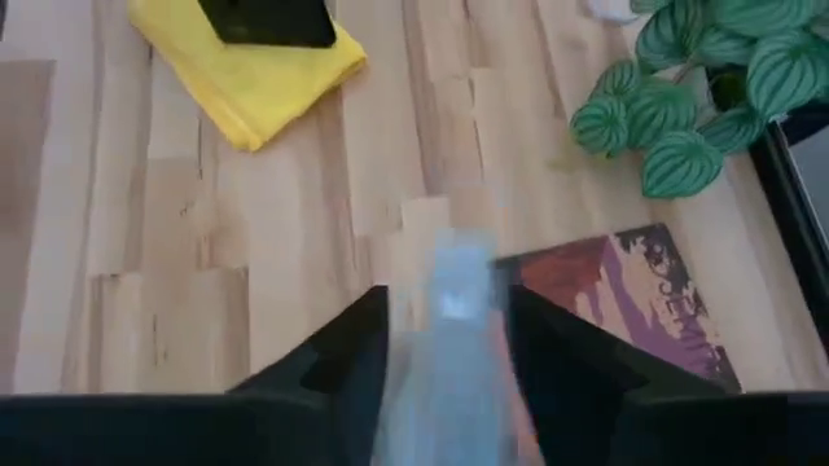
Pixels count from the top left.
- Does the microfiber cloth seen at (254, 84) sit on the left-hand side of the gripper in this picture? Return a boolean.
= true
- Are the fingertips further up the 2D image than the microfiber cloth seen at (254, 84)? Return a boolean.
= false
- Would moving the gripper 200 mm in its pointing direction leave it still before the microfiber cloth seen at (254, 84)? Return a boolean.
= true
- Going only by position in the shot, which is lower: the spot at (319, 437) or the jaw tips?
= the spot at (319, 437)
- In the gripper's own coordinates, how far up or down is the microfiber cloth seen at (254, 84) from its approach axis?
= 50 mm up
